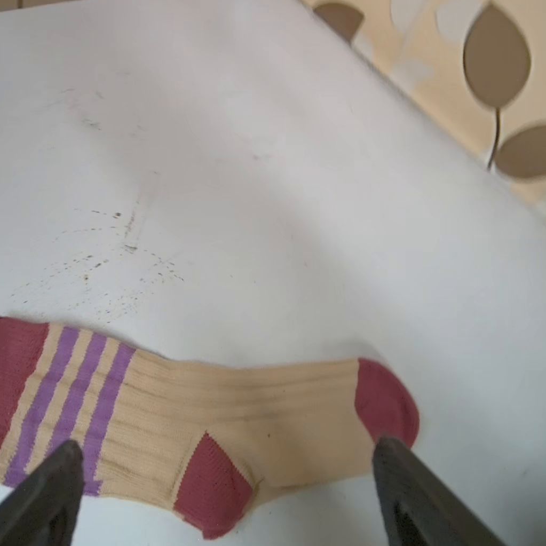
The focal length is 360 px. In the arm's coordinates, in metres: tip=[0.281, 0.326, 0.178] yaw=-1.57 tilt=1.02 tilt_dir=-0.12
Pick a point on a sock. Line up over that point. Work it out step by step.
Sock: at (198, 439)
Where the gripper would land: (177, 476)
Error right in the picture ≈ 0.013 m
Error up in the picture ≈ 0.020 m
Picture right, in the arm's axes = (cos(yaw), sin(yaw)) = (cos(-1.57), sin(-1.57)) = (0.001, -1.000)
Picture up, in the arm's axes = (-sin(yaw), cos(yaw)) = (1.000, 0.001)
Move = error right × picture right + error up × picture up = 0.013 × (0.001, -1.000) + 0.020 × (1.000, 0.001) = (0.020, -0.013) m
New position = tip + move = (0.281, 0.326) + (0.020, -0.013) = (0.301, 0.313) m
Length of the move = √(0.020² + (-0.013)²) = 0.024 m
Lined up before moving (within 0.02 m)? 0.024 ≥ 0.02, so no
